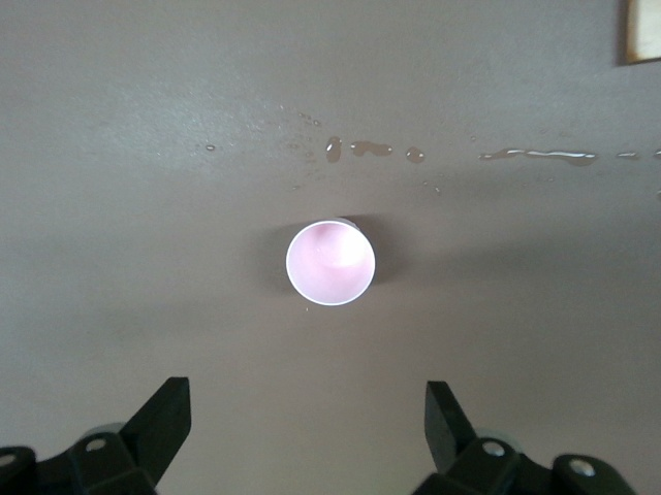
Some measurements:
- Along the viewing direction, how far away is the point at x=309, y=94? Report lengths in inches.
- 15.6 in
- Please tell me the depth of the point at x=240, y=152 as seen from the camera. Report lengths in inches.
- 16.2 in
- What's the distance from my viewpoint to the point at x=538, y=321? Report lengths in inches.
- 17.4 in
